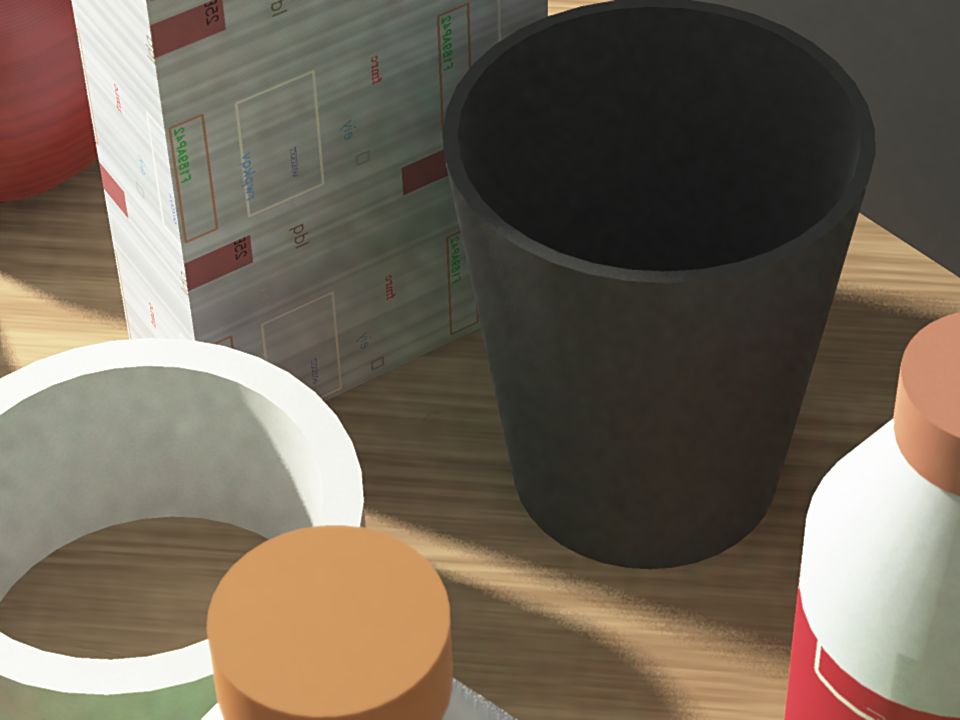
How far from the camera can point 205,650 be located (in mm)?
476

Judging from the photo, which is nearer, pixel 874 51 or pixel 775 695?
pixel 775 695

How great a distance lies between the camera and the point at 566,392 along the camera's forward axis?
506 millimetres

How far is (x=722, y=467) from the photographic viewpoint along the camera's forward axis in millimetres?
523

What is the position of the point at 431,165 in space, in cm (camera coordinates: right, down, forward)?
(-1.1, -4.2, 55.5)

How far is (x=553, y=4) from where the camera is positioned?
685mm

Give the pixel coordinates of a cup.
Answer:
[666, 182]

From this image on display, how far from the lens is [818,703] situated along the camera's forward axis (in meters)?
0.445

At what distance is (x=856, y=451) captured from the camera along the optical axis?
434 millimetres

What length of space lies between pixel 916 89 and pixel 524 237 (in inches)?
5.77

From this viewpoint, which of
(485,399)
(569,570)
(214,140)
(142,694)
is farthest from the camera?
(485,399)

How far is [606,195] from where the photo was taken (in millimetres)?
554

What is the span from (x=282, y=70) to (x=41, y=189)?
0.123 m

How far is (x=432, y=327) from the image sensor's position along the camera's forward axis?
590 mm

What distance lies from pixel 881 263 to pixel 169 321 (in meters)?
0.174

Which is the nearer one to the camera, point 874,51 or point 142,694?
point 142,694

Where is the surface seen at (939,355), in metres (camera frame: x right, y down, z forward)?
(0.073, -0.001, 0.407)
